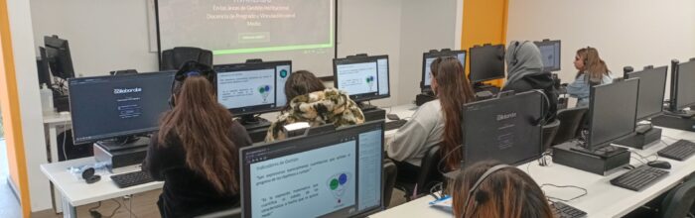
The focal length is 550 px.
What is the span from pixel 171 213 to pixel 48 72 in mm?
2290

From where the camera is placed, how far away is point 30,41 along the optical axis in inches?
144

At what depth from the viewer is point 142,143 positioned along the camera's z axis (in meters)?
2.91

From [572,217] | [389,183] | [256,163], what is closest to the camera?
[256,163]

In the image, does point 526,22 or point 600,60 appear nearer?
point 600,60

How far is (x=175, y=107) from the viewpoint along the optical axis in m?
2.23

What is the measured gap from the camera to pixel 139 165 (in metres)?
2.80

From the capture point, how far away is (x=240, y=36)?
5547 mm

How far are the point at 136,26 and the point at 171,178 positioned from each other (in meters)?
3.06

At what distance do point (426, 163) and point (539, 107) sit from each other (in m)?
0.71

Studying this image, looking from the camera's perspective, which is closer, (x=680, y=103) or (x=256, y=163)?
(x=256, y=163)

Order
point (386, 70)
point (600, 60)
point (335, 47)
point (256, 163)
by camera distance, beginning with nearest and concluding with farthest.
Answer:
point (256, 163), point (386, 70), point (600, 60), point (335, 47)

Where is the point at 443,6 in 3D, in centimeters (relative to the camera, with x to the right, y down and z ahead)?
(111, -119, 641)

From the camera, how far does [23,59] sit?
12.0ft

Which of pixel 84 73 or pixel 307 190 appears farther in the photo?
pixel 84 73

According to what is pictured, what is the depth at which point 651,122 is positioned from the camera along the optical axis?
3.73 meters

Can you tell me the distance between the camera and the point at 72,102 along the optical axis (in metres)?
2.62

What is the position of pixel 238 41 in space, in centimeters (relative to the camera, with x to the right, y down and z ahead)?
(-109, -68, 555)

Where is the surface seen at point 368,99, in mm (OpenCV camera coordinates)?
(168, -74, 4336)

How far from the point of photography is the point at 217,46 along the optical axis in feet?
17.7

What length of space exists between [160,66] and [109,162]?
2.45m

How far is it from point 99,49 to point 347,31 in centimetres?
278

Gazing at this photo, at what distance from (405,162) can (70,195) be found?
1.76 m
